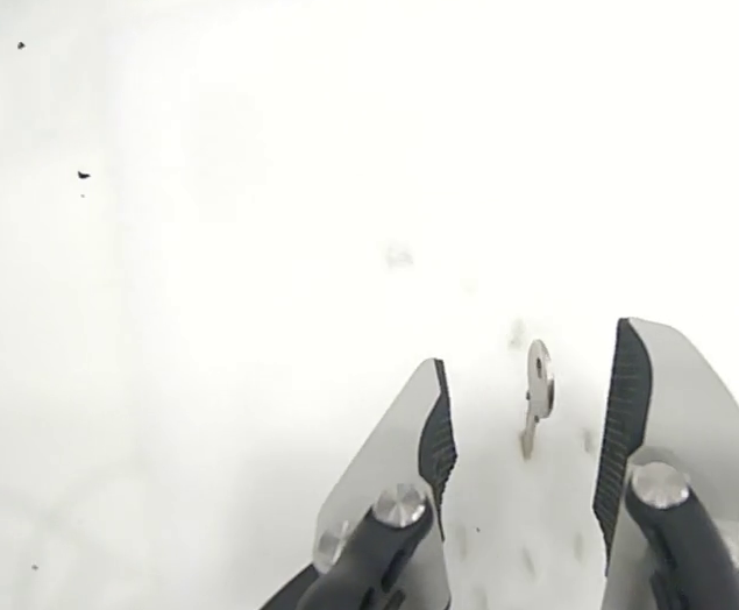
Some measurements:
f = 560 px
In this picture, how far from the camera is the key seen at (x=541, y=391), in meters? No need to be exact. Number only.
0.14

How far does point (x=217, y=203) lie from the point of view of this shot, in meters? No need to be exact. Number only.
0.18

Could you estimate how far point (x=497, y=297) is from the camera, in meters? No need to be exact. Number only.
0.15

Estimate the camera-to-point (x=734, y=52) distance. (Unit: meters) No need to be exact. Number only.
0.16

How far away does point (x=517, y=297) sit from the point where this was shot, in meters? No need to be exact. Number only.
0.15

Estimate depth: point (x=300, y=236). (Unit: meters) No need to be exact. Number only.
0.17

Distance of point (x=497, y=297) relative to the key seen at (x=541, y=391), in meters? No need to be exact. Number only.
0.03

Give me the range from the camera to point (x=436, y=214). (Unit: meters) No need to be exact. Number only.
0.16

